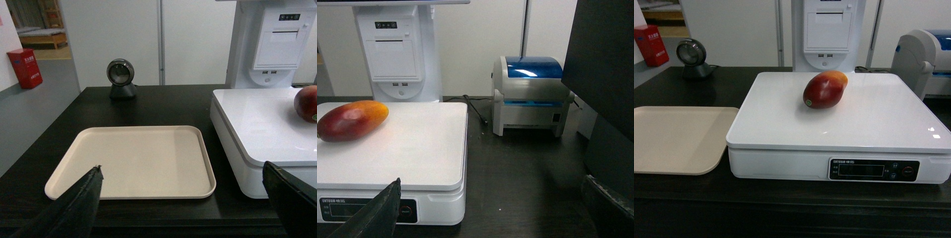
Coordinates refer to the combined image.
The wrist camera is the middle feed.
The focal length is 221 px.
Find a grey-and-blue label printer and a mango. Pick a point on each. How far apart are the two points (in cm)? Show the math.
Grey-and-blue label printer: at (530, 94), depth ≈ 51.5 cm
Mango: at (352, 120), depth ≈ 35.3 cm
Difference across the image ≈ 33.9 cm
Depth difference = 51.5 − 35.3 = 16.2 cm
Straight-line distance = √(difference across the image² + depth difference²) = √(33.9² + 16.2²) = 37.6 cm
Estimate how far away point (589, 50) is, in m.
0.333
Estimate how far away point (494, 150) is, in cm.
52.0
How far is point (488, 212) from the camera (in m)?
0.367
